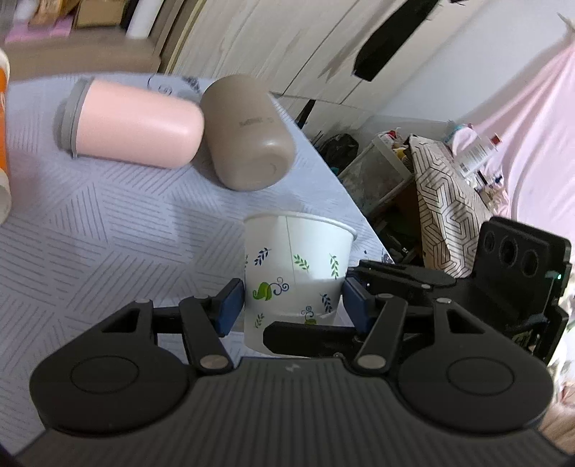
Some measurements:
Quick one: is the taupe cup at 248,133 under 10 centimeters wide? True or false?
true
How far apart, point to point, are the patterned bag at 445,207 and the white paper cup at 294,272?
around 62.6 centimeters
